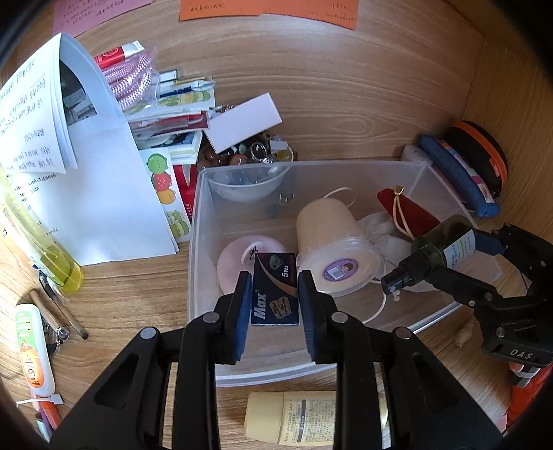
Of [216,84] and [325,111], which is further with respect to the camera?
[325,111]

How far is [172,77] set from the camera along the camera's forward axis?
143 millimetres

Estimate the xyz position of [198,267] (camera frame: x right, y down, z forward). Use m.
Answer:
(-0.047, 0.024, 0.117)

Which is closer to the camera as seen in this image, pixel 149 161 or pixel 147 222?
pixel 149 161

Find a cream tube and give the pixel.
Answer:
(290,417)

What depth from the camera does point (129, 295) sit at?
16.7cm

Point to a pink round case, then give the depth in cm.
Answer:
[235,260], 15.4 cm

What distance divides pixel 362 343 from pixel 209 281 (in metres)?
0.108

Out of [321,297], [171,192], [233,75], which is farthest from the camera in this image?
[233,75]

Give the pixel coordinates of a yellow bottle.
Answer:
[45, 249]

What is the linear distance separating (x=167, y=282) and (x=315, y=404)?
0.166 meters

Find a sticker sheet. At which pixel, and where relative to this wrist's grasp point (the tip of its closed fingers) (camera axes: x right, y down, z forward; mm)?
(166, 193), offset (-94, -62, 32)

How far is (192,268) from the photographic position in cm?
11.4

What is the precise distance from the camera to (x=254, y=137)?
214mm

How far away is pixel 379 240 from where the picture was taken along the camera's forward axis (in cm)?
16.9

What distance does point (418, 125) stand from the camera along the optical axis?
0.307 metres

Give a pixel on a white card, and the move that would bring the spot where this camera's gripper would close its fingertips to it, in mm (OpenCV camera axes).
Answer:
(243, 121), offset (-32, -132, 51)

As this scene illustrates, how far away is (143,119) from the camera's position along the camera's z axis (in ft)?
0.379

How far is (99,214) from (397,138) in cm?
44.6

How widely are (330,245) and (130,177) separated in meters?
0.155

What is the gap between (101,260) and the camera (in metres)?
0.182

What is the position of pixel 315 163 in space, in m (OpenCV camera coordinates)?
(0.035, -0.057, 0.188)

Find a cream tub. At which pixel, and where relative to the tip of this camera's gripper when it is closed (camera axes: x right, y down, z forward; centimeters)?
[331, 238], offset (3.6, -2.6, 0.9)
